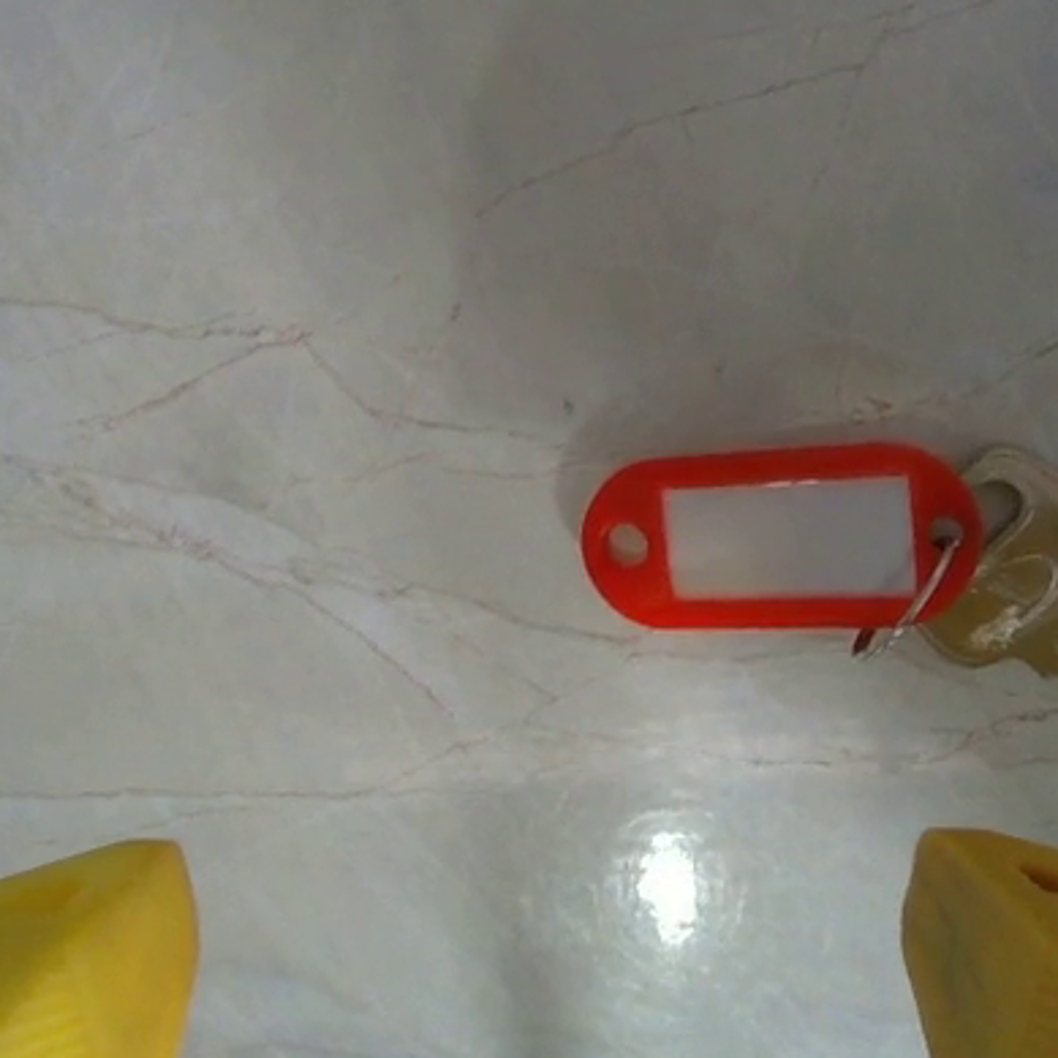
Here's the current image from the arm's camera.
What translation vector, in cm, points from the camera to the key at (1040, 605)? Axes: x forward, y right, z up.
(12.5, 6.0, -1.3)
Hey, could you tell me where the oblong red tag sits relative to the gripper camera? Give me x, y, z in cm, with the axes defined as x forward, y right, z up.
(13.4, 3.1, -0.5)
